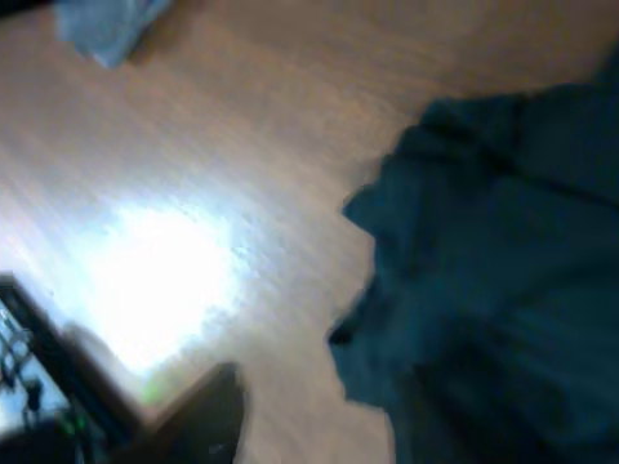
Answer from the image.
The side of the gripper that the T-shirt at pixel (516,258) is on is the right.
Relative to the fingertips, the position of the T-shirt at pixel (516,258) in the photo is higher.
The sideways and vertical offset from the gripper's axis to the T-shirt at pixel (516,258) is 9.1 centimeters to the right and 2.1 centimeters down.
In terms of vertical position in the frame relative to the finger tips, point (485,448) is further down.
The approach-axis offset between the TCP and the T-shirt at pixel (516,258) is 9.9 centimeters.
